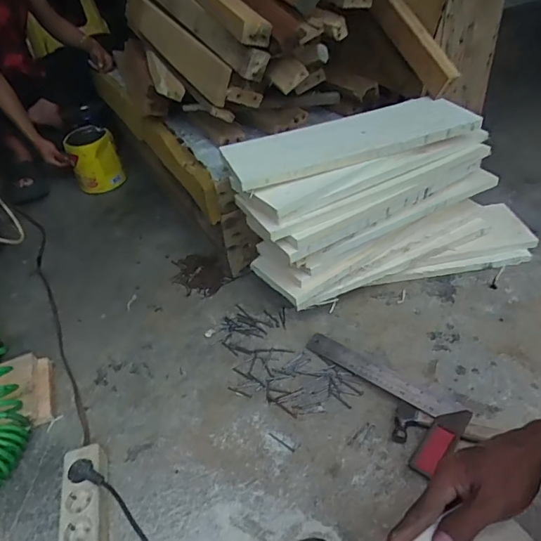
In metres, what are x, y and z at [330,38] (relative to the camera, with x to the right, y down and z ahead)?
(0.114, -0.438, 0.854)

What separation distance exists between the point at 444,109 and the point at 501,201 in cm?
31.1

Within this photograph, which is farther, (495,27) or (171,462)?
(495,27)

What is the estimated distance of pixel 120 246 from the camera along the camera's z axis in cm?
112.9

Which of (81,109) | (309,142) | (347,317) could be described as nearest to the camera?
(309,142)

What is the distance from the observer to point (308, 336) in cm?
85.5

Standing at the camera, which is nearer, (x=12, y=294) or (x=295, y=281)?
(x=295, y=281)

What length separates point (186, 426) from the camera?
2.471ft

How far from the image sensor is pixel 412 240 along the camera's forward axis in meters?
0.88

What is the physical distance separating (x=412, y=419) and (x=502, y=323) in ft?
0.88

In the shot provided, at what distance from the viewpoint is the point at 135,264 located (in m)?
1.08

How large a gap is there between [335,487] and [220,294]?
45.9 cm

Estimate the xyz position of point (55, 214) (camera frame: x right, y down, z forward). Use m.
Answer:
(-0.614, -0.160, 1.292)

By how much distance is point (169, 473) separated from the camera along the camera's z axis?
2.283ft

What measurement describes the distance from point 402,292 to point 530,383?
27.4 cm

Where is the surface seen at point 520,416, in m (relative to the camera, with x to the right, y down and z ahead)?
(0.383, 0.224, 0.689)

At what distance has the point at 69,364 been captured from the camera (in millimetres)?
870

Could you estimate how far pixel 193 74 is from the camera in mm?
941

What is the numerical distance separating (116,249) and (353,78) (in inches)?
26.98

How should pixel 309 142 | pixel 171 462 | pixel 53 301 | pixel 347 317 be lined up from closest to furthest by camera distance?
pixel 171 462
pixel 309 142
pixel 347 317
pixel 53 301

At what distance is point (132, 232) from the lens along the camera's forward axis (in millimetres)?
1153

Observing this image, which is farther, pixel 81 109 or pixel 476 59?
pixel 81 109

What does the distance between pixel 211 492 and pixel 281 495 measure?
10.5 cm
